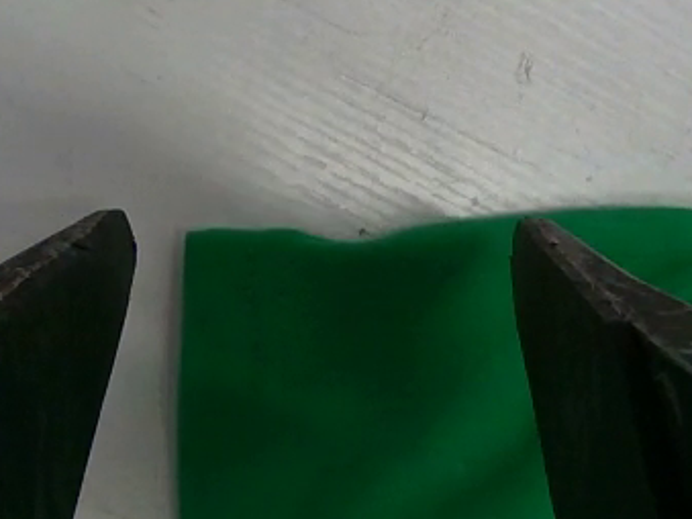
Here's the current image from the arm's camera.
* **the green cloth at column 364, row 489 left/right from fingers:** 0.4 inches right
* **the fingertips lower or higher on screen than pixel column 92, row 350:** higher
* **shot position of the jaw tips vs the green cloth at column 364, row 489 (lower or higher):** higher
